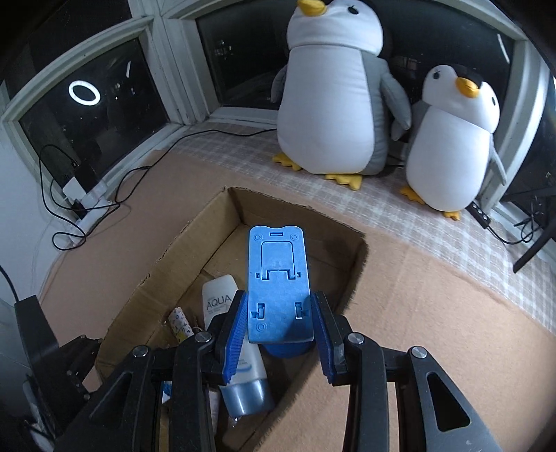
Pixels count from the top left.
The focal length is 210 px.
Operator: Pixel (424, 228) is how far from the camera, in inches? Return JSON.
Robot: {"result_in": 9.5}
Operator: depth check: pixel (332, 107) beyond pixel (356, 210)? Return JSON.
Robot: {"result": false}
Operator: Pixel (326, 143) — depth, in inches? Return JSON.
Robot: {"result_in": 9.9}
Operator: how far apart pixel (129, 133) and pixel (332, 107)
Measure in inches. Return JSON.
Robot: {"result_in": 20.3}
